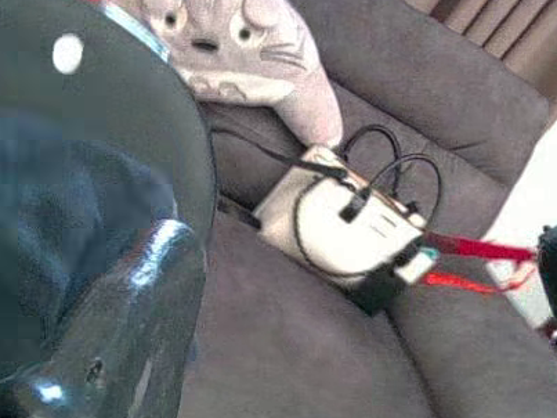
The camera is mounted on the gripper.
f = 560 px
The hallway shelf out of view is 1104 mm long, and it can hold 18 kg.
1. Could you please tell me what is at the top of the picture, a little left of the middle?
It is a grey plush toy with an animal face and whiskers.
2. Camera distance of the white handbag located at column 346, row 222?
Roughly 92.8 cm from the viewpoint.
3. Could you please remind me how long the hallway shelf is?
1104 mm
4. Is the point at column 310, row 403 farther from the camera than the point at column 24, row 17?
Yes.
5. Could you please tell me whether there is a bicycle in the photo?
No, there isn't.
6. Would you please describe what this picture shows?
A tilted view of a grey sofa holding a soft toy and a white item with black loops and red straps, with a glossy dark object in the left foreground.
